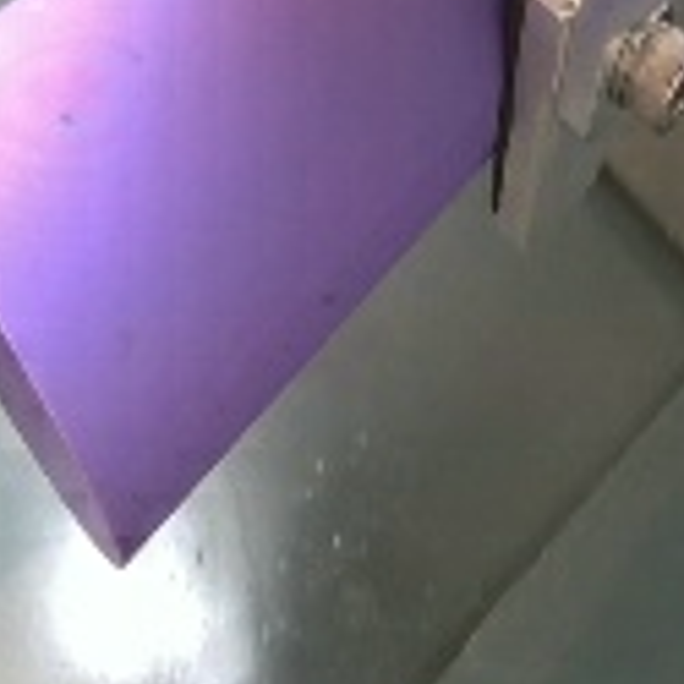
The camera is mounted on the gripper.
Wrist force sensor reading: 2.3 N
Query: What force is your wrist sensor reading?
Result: 2.3 N
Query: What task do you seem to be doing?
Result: Unclear, possibly handling or approaching a flat-sided object.
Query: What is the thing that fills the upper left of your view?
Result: It is a smooth purple panel or block with a pointed corner.
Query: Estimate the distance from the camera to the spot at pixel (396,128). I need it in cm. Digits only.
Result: 10.9
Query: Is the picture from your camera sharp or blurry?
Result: It is rather blurry and low in detail.
